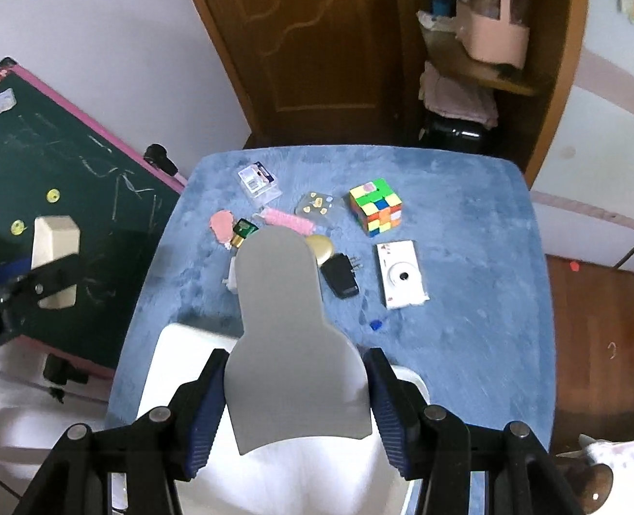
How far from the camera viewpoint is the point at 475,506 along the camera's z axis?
0.22 m

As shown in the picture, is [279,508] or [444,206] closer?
[279,508]

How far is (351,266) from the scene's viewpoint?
389mm

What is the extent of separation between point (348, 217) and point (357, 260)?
76 mm

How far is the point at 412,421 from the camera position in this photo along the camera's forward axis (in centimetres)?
6.9

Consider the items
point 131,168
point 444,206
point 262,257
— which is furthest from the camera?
point 131,168

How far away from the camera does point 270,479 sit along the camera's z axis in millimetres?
288

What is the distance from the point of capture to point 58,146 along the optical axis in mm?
425

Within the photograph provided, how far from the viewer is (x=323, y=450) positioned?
299 mm

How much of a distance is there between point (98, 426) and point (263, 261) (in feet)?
2.51

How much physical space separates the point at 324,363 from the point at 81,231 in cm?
62.8

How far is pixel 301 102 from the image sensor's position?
1.38 meters

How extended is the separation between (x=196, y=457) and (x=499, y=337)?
14.87 inches

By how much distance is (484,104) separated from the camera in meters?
0.82

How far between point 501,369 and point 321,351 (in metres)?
0.33

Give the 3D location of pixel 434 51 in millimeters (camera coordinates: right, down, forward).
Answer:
(338, -582, 649)

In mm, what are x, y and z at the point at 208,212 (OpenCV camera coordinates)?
(-195, -83, 515)

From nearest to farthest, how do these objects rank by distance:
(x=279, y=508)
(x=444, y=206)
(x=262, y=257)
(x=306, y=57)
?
(x=262, y=257)
(x=279, y=508)
(x=444, y=206)
(x=306, y=57)

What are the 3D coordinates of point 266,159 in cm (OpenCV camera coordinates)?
(-9.7, -19.2, 55.6)

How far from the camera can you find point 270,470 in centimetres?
29.4

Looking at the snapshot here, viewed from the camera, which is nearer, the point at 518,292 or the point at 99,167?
the point at 518,292

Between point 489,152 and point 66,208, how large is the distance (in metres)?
1.27

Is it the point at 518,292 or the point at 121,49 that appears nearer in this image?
the point at 518,292
